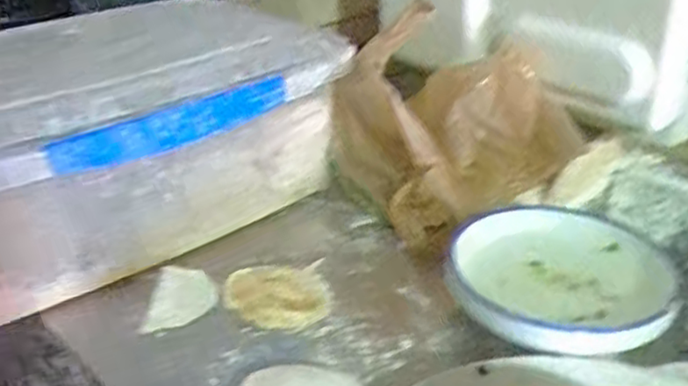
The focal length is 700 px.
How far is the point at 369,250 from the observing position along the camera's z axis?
0.593 m

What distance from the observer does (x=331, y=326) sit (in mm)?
507

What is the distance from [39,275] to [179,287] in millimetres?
99

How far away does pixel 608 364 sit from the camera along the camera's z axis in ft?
1.440

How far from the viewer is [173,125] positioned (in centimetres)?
49.4

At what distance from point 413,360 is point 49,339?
26.8 centimetres

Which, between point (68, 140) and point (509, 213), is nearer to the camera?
point (68, 140)

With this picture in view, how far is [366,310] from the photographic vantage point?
527 millimetres

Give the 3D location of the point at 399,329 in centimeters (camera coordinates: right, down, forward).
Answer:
(4.0, 9.9, 50.7)

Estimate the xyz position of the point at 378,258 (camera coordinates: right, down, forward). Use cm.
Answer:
(2.9, 5.5, 58.2)

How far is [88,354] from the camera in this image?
0.486m

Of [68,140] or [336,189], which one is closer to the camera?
[68,140]

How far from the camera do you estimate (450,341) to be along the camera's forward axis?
0.497 metres

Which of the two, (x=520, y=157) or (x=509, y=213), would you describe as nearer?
(x=509, y=213)

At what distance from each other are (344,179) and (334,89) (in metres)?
0.118

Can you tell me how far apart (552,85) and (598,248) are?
0.150 m

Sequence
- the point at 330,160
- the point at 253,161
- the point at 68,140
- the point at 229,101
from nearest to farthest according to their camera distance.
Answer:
the point at 68,140 → the point at 229,101 → the point at 253,161 → the point at 330,160

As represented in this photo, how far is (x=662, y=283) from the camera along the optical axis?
18.86 inches

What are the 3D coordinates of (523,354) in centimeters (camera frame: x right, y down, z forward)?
(11.2, 10.1, 43.6)

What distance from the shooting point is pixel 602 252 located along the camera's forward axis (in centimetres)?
54.2

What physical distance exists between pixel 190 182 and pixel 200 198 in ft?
0.081

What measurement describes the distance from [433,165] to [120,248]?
26.5 centimetres

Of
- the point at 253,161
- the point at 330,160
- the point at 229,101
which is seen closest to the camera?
the point at 229,101
